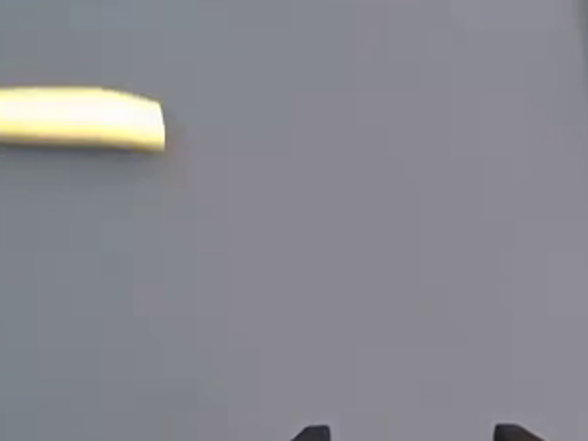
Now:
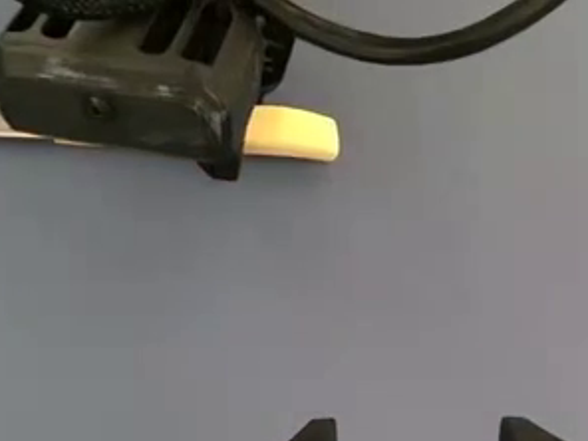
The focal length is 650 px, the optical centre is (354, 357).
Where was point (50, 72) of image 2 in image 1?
moved
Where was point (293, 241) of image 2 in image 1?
[125, 235]
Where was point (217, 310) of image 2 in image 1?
[46, 309]
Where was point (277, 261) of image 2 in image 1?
[109, 255]
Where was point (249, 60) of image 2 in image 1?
moved
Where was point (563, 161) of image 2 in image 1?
[395, 150]
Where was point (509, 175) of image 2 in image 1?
[344, 164]
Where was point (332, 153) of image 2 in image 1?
[160, 142]
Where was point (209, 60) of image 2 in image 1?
moved
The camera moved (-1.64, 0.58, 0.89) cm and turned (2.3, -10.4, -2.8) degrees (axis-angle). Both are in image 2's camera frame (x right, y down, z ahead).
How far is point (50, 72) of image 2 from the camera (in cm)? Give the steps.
Match in image 1: it moved, so can't triangulate
Estimated depth ≈ 16.7 cm
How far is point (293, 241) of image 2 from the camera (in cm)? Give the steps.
Match in image 1: (125, 235)
Lens distortion: small
With the camera's turn undone = (125, 235) rotated by (-2.3, 10.4, 2.8) degrees = (257, 259)
Parallax in x = 257 - 293 = -36 px
Pixels from centre = 257 - 354 = -97 px
Depth = (focal length * move right - pixels from centre * move ahead) / parallax = (650 * (-1.64) - (-97) * 0.89) / (-36) = (-1066 - (-86.33)) / (-36) = -979.67 / (-36) = 27.2 cm
